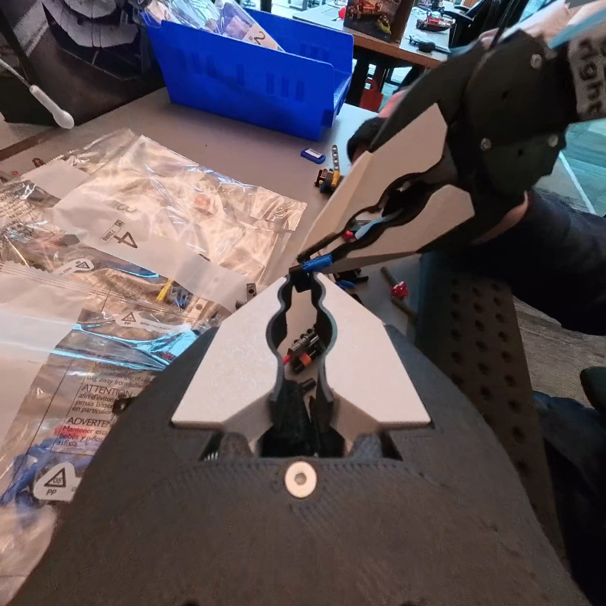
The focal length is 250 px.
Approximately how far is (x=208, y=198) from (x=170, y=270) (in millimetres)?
106

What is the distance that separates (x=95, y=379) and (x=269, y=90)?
0.45m

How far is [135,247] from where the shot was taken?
0.22 m

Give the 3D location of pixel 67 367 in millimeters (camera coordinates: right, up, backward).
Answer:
(-117, -32, -126)

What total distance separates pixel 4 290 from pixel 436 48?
1.88 meters

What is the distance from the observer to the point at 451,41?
1.89 m

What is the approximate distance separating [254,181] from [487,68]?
0.907ft

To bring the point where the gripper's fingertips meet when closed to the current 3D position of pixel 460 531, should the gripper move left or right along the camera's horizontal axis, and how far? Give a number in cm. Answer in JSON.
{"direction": "right", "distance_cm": 2.6}

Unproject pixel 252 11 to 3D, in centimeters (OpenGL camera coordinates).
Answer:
(-9.4, 53.4, -46.7)

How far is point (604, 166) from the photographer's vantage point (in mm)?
2501

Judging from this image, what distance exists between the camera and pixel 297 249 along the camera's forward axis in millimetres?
286

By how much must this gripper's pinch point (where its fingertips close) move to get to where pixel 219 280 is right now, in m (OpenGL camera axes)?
(-0.077, 0.005, -0.083)

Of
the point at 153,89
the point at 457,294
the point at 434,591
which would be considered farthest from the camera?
the point at 153,89

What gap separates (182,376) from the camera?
0.07m

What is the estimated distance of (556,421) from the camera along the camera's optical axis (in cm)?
30.6

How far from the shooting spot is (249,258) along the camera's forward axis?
260mm

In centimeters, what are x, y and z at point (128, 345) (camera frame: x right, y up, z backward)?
(-10.6, -2.6, -15.4)

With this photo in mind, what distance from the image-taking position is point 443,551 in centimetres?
4.1

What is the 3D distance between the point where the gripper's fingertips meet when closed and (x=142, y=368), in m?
0.11

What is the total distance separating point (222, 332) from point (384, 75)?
75.02 inches

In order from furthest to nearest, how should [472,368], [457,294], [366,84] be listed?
[366,84], [457,294], [472,368]

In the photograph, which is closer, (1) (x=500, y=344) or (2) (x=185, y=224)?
(1) (x=500, y=344)

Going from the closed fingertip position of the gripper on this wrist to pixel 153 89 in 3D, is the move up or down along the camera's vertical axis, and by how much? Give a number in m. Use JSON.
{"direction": "up", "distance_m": 0.363}

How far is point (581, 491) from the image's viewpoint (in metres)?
0.26

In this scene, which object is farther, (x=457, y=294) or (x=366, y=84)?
(x=366, y=84)
